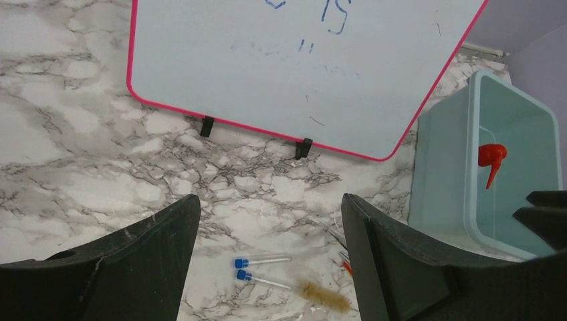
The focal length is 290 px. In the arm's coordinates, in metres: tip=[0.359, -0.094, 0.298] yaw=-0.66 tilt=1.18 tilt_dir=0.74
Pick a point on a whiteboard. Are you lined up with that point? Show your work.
Whiteboard: pixel (319, 69)
Where the gripper would land if lowered vertically: (202, 229)
Error right in the picture ≈ 0.127 m
Error up in the picture ≈ 0.210 m
Picture right, in the arm's axes = (cos(yaw), sin(yaw)) = (cos(-0.66), sin(-0.66)) = (0.790, -0.613)
Picture up, in the arm's axes = (-sin(yaw), cos(yaw)) = (0.613, 0.790)
Move = error right · picture right + error up · picture up = 0.127 · (0.790, -0.613) + 0.210 · (0.613, 0.790) = (0.229, 0.088) m
Target = tip + move = (0.359, -0.094) + (0.229, 0.088) = (0.588, -0.006) m
Length of the move = √(0.229² + 0.088²) = 0.245 m
Lined up (within 0.02 m)? 0.245 ≥ 0.02, so no
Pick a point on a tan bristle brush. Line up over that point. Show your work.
Tan bristle brush: pixel (307, 289)
Where the gripper would land if lowered vertically: (202, 229)
Error right in the picture ≈ 0.160 m
Error up in the picture ≈ -0.086 m
Picture right, in the arm's axes = (cos(yaw), sin(yaw)) = (cos(-0.66), sin(-0.66)) = (0.790, -0.613)
Picture up, in the arm's axes = (-sin(yaw), cos(yaw)) = (0.613, 0.790)
Move = error right · picture right + error up · picture up = 0.160 · (0.790, -0.613) + (-0.086) · (0.613, 0.790) = (0.074, -0.166) m
Target = tip + move = (0.359, -0.094) + (0.074, -0.166) = (0.433, -0.260) m
Length of the move = √(0.074² + (-0.166)²) = 0.182 m
Already lined up (within 0.02 m)? 0.182 ≥ 0.02, so no
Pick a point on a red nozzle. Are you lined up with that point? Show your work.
Red nozzle: pixel (493, 153)
Where the gripper would land if lowered vertically: (202, 229)
Error right in the picture ≈ 0.407 m
Error up in the picture ≈ 0.111 m
Picture right, in the arm's axes = (cos(yaw), sin(yaw)) = (cos(-0.66), sin(-0.66)) = (0.790, -0.613)
Picture up, in the arm's axes = (-sin(yaw), cos(yaw)) = (0.613, 0.790)
Move = error right · picture right + error up · picture up = 0.407 · (0.790, -0.613) + 0.111 · (0.613, 0.790) = (0.390, -0.162) m
Target = tip + move = (0.359, -0.094) + (0.390, -0.162) = (0.749, -0.256) m
Length of the move = √(0.390² + (-0.162)²) = 0.422 m
Lined up (within 0.02 m)? 0.422 ≥ 0.02, so no
